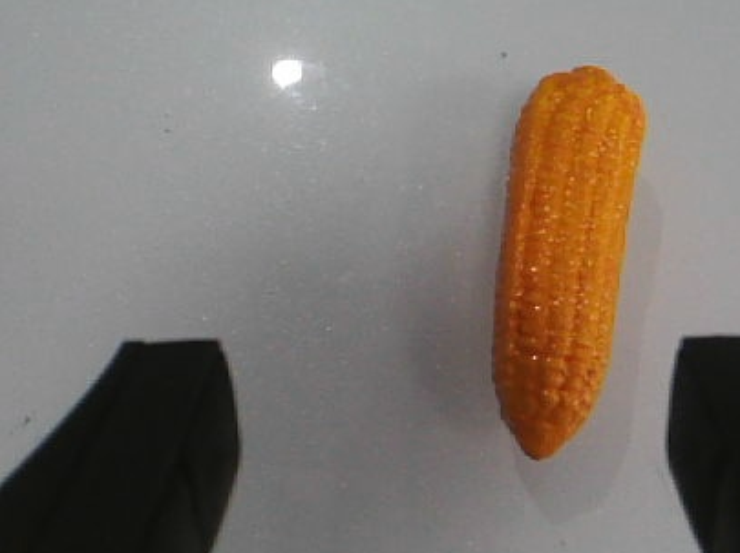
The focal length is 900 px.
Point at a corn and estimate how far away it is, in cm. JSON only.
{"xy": [580, 130], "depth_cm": 31.1}
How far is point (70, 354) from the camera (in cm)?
32.4
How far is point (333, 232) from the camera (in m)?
0.342
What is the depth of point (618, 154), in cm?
31.0
